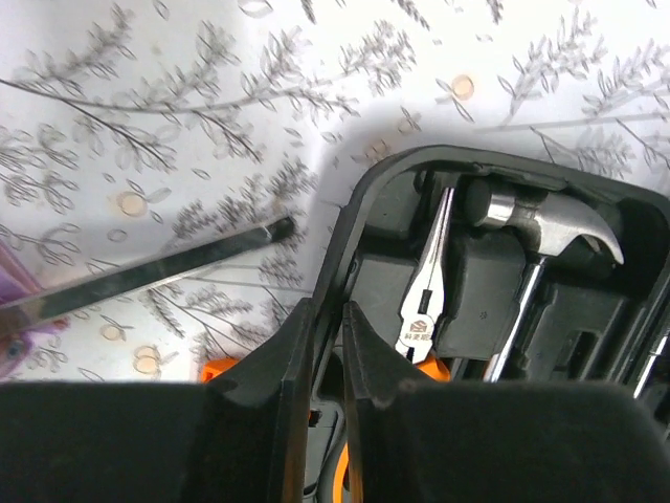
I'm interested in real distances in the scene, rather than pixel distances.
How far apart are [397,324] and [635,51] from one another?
15.2cm

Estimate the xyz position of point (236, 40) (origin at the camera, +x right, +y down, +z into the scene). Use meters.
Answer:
(-0.035, -0.074, 0.138)

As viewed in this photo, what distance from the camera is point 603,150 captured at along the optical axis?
182 mm

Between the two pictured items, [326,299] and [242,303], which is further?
[242,303]

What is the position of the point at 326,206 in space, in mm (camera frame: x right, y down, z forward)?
(-4, -20, 165)

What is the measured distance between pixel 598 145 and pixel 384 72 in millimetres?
105

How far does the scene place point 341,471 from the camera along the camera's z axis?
172mm

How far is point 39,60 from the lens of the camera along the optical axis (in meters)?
0.129

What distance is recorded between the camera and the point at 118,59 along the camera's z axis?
0.436 ft

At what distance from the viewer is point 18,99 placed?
131 millimetres

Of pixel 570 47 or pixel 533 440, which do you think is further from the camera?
pixel 570 47

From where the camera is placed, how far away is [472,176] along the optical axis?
152mm

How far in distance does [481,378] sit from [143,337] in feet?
0.479

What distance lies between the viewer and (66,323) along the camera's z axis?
0.520ft

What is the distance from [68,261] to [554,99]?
20.4 centimetres

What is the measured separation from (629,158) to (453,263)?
0.347 ft

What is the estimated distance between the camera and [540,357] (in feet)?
0.582

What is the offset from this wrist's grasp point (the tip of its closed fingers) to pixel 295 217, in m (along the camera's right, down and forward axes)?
(-0.013, -0.034, 0.014)

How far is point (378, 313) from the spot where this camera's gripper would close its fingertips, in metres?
0.021

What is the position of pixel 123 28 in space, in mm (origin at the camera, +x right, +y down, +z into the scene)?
(-69, -74, 130)

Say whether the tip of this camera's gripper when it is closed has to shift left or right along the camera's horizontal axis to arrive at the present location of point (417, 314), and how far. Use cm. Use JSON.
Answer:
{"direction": "right", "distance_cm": 3.5}

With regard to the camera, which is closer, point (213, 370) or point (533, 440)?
point (533, 440)

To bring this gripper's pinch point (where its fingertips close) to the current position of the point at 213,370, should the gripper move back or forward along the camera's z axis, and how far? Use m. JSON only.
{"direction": "forward", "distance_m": 0.024}

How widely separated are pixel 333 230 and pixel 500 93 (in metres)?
0.087

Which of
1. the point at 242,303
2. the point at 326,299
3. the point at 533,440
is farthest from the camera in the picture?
the point at 242,303

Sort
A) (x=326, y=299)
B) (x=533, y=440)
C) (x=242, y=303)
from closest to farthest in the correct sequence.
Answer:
(x=533, y=440), (x=326, y=299), (x=242, y=303)

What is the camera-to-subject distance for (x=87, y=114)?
137 mm
